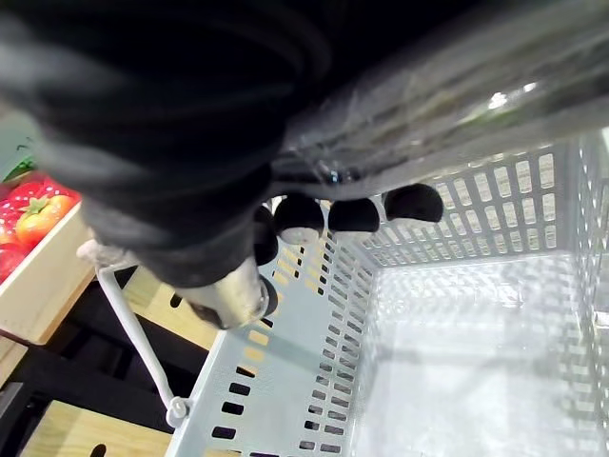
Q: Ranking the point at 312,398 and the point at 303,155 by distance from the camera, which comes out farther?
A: point at 312,398
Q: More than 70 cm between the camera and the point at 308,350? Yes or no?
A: No
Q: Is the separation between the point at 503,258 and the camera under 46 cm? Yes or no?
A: Yes
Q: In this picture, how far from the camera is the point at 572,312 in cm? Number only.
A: 26.0
